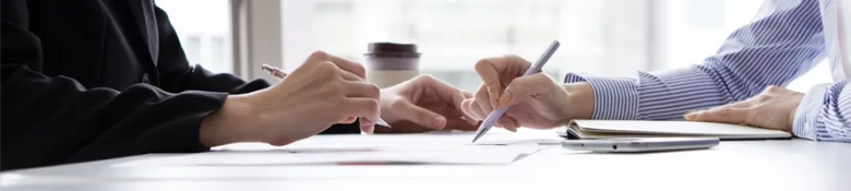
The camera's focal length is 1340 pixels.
In this photo, of the smartphone and the notebook, the more distant one is the notebook.
Looking through the camera, the disposable coffee cup is about 1.9m away.
The actual distance between the notebook at pixel (663, 129) and the disposable coffee cup at pixel (391, 63) is close to 0.7m.
Physically, the notebook is about 0.2m in length.
